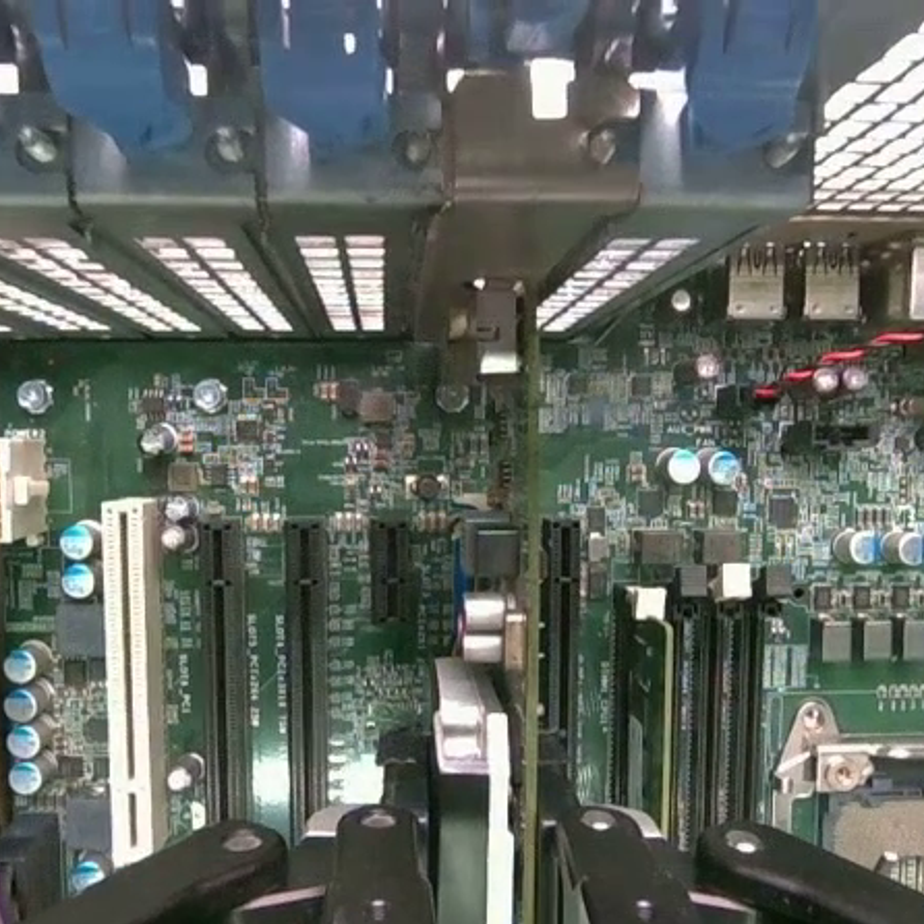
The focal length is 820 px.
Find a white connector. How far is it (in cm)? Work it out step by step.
Position in the image: (137, 672)
Edge pixels: (106, 682), (161, 681)
Span in the image = √((161 − 106)² + (682 − 681)²) = 55 px
True span ≈ 1.3 cm
Distance = focal length × true span ÷ span in the image = 820 × 1.3 ÷ 55 = 19.4 cm
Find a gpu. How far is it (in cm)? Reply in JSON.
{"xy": [512, 624], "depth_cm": 13.6}
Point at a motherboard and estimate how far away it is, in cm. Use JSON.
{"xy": [324, 436], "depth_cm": 19.9}
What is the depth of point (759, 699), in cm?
20.4
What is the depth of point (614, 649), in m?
0.205
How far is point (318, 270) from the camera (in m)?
0.124
